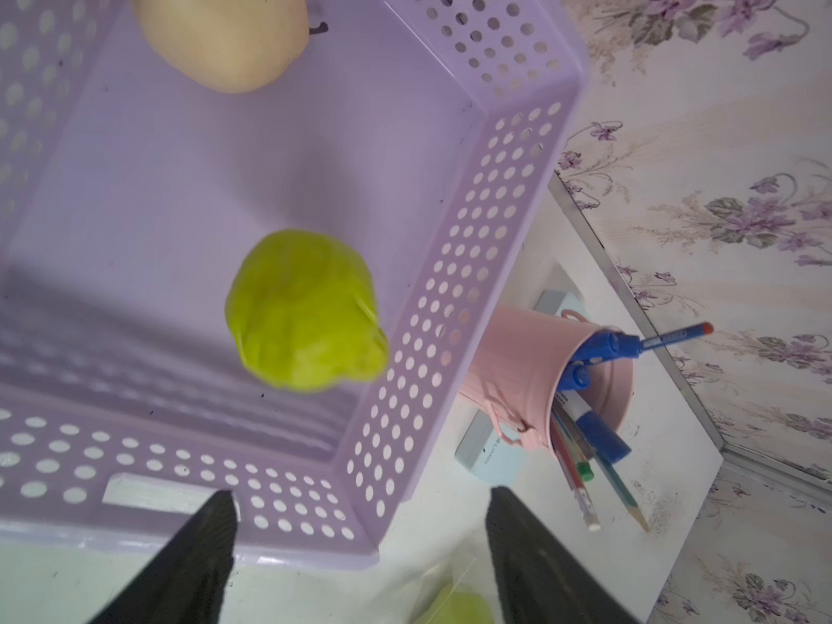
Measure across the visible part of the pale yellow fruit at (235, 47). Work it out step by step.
Actual size ≈ 7.5 cm
Edges: (151, 47), (306, 47)
Size in the image = 306 - 151 = 155 px
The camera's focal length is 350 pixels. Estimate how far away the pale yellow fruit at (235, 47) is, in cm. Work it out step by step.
Distance = focal length · actual size / size in the image = 350 · 7.5 / 155 = 16.9 cm
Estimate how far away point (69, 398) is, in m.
0.20
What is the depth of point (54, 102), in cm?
16.3
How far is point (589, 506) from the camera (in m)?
0.20
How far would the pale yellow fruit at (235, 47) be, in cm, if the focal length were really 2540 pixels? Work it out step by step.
Distance = focal length · actual size / size in the image = 2540 · 7.5 / 155 = 122.9 cm
